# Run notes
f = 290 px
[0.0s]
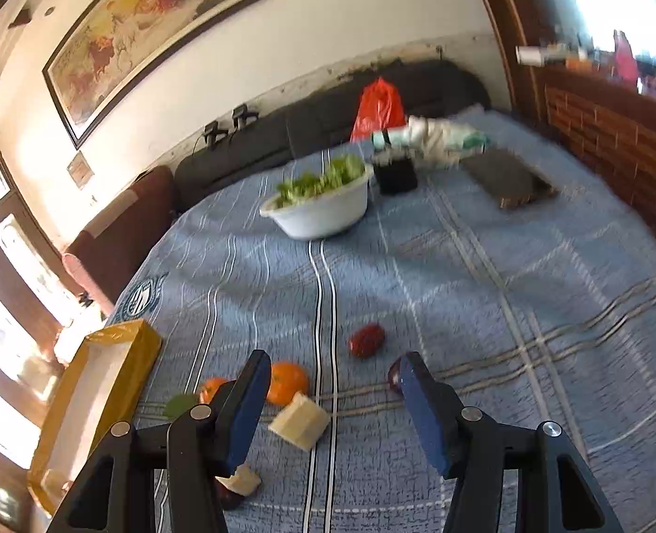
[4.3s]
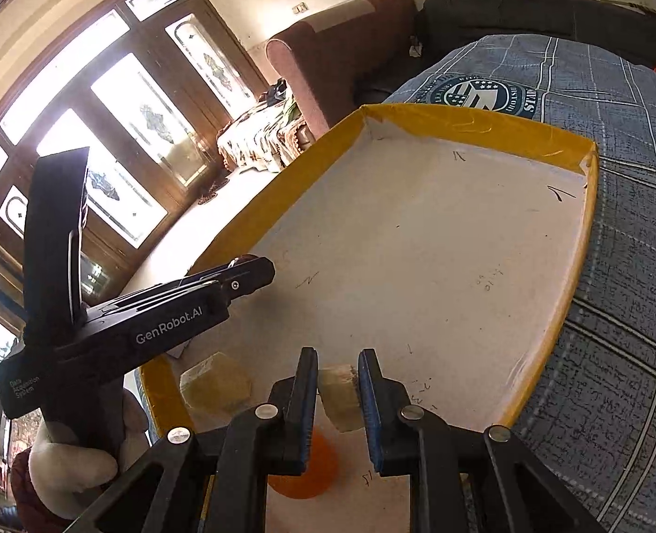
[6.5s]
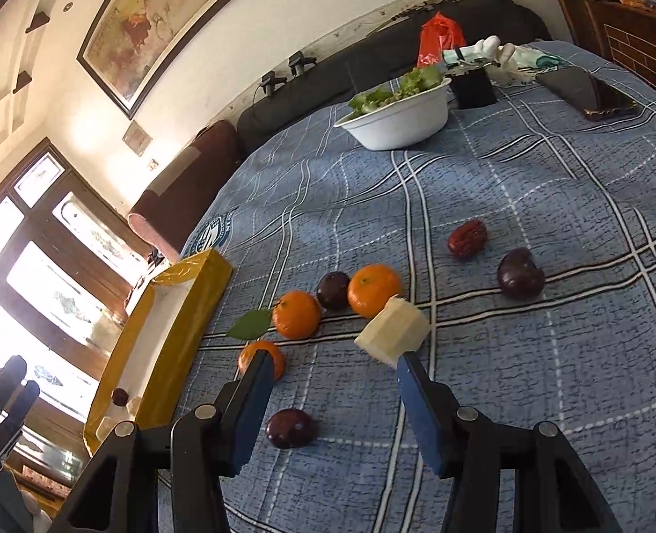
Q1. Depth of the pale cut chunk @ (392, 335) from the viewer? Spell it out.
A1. fourteen centimetres

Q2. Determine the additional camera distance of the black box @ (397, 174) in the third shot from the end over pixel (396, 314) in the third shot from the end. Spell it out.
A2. thirteen centimetres

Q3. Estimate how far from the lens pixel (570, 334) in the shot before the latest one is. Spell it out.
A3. eleven centimetres

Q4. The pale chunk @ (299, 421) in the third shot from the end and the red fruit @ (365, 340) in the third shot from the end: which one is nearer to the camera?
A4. the pale chunk

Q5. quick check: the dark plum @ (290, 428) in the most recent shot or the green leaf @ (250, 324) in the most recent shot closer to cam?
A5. the dark plum

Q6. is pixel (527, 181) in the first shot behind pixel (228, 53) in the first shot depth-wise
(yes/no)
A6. no

